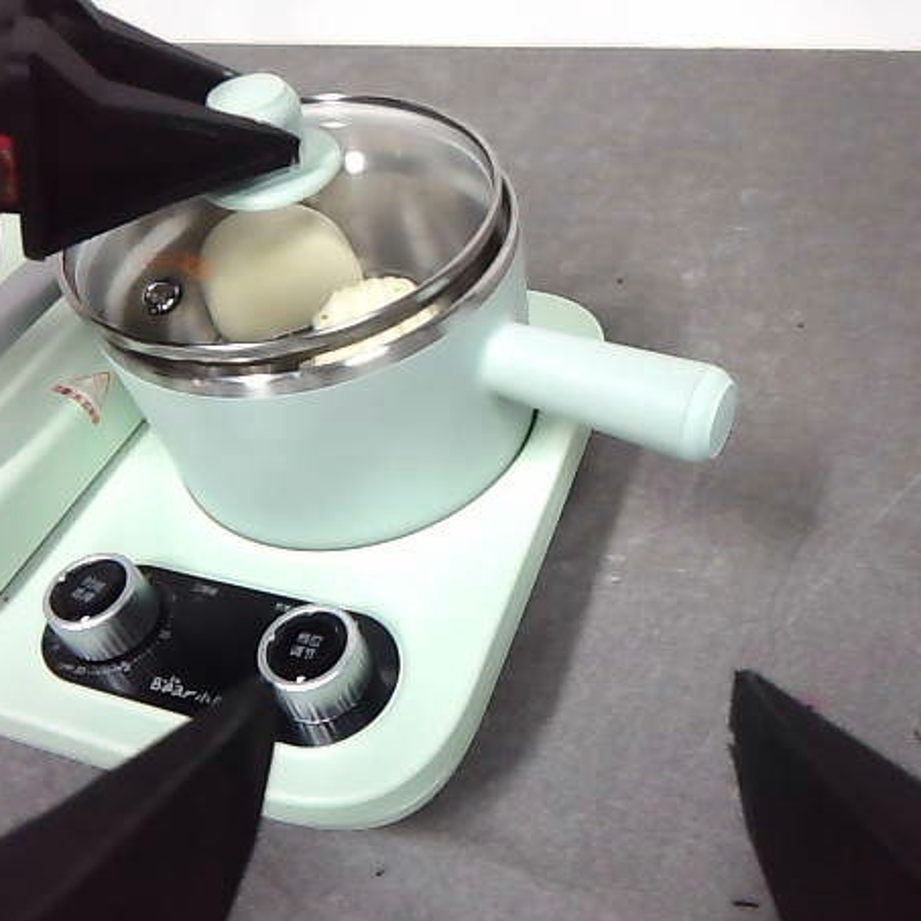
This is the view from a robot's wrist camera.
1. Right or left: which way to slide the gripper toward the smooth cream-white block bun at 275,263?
The answer is left.
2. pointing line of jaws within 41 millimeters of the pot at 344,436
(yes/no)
no
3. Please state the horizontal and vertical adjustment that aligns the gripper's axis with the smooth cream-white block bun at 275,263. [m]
You'd move 0.087 meters left and 0.023 meters up.
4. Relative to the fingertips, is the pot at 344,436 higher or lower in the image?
In the image, the pot at 344,436 appears higher than the fingertips.
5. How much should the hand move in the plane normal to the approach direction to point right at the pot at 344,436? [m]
Move 0.050 meters left and 0.021 meters down.
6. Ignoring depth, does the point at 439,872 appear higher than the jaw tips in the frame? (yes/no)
No.
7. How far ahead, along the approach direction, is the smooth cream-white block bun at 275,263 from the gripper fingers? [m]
About 0.260 meters along the axis.
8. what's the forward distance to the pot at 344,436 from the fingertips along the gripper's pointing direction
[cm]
About 17.9 centimeters along the axis.
